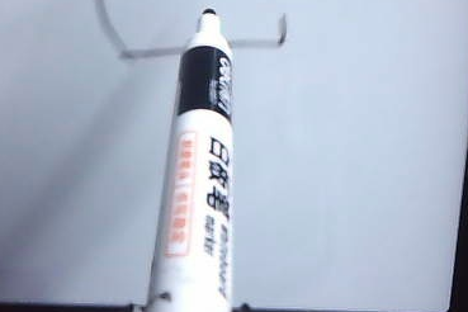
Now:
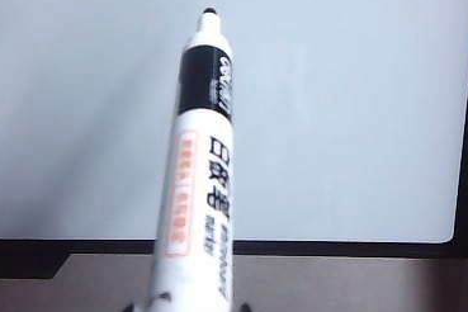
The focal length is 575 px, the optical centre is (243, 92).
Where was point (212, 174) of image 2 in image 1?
on the gripper
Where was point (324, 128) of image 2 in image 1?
[314, 210]
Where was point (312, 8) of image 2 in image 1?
[300, 99]
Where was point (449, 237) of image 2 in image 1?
[446, 307]
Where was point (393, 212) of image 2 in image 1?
[386, 288]
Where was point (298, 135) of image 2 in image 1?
[288, 215]
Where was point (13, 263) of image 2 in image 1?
out of view
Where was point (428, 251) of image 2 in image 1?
out of view
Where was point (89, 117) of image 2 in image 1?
[73, 195]
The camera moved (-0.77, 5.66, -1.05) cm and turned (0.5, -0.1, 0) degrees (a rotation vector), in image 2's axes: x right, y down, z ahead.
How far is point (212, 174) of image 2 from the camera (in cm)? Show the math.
Match in image 1: it moves with the camera, so can't triangulate
Depth ~ 11.7 cm
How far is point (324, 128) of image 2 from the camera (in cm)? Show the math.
Match in image 1: (314, 210)
Lens distortion: small
Corrected for the turn = (314, 210) rotated by (-0.5, 0.1, 0) degrees = (315, 215)
Shift in y = 215 - 128 = 87 px
Pixels from centre = 215 - 92 = 123 px
Depth = (focal length * move down - pixels from centre * move ahead) / shift = (575 * 5.66 - 123 * (-1.05)) / 87 = (3254.5 - (-129.15)) / 87 = 3383.65 / 87 = 38.9 cm
